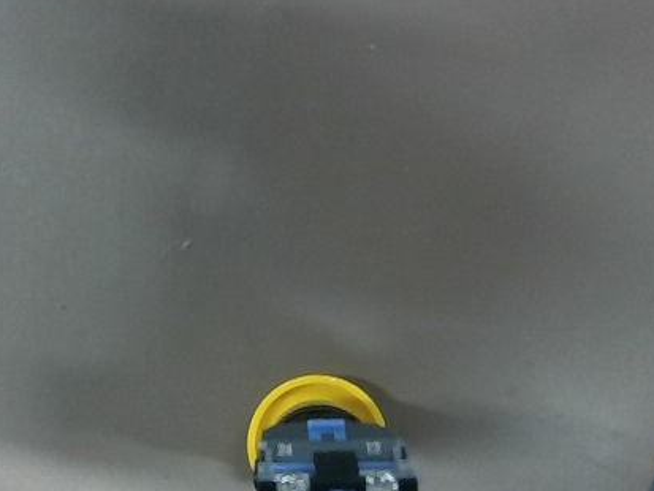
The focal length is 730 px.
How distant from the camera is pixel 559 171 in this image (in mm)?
211

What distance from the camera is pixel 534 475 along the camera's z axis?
0.216 m

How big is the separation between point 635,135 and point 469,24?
56 millimetres

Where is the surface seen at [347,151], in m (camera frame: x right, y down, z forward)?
(0.006, -0.026, 0.206)

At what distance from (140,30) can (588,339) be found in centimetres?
15.2

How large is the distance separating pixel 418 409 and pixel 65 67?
137mm

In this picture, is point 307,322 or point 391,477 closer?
point 391,477

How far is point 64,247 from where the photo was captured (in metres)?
0.200

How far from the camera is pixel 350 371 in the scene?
0.686ft

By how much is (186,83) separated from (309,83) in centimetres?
3.4

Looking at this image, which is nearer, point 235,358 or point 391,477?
point 391,477

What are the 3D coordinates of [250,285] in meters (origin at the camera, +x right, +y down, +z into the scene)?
(-0.021, 0.011, 0.206)

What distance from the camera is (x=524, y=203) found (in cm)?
21.1

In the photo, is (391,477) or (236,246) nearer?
(391,477)

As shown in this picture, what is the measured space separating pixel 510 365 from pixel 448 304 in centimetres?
2.5

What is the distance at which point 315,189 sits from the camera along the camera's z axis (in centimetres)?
20.6

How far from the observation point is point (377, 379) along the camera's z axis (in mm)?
210

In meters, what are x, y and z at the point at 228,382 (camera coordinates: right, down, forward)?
(-0.028, 0.039, 0.206)

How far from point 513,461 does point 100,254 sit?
13.3 cm

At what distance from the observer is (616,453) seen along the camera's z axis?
8.55 inches

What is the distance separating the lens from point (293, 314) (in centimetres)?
20.7
